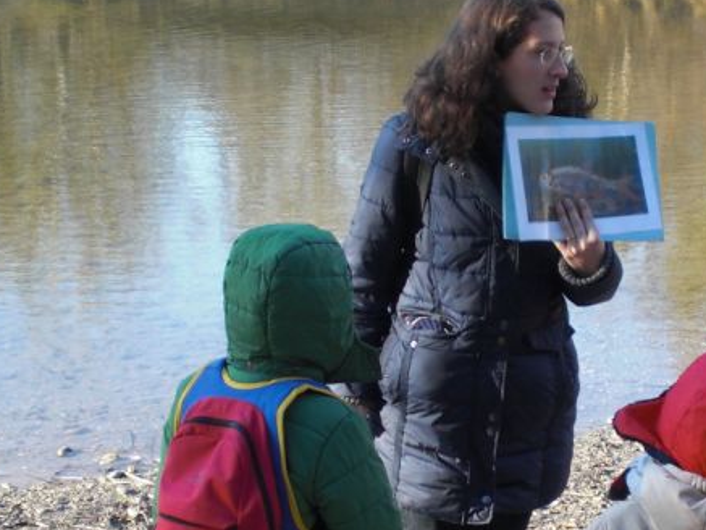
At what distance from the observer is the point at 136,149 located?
1418 centimetres

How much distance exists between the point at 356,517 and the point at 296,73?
16.5 meters

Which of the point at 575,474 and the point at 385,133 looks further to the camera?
the point at 575,474

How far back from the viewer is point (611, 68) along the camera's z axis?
20201 millimetres

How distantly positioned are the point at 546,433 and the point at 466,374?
0.82 feet

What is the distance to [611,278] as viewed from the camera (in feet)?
11.3

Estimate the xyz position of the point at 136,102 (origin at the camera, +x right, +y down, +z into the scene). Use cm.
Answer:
(-221, -166, 1672)

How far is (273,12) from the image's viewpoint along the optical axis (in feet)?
85.9

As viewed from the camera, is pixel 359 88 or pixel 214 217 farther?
pixel 359 88

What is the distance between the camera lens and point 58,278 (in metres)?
10.1

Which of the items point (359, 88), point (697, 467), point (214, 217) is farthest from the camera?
point (359, 88)

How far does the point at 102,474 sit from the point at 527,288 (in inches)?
140

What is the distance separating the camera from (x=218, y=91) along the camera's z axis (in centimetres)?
1762

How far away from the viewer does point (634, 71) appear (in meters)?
19.9

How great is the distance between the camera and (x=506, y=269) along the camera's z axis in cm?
348

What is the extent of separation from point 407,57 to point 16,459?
1401 cm

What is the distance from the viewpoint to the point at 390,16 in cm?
2576

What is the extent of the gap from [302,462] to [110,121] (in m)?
13.1

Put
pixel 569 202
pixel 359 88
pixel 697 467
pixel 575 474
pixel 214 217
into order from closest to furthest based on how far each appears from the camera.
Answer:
pixel 697 467 < pixel 569 202 < pixel 575 474 < pixel 214 217 < pixel 359 88

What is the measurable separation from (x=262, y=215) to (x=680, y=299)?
346cm

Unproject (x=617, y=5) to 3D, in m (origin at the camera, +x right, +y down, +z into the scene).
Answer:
(4.75, -4.64, 28.79)

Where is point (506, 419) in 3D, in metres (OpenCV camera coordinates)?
(0.34, 0.34, 3.49)

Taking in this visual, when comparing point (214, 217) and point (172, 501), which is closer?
point (172, 501)
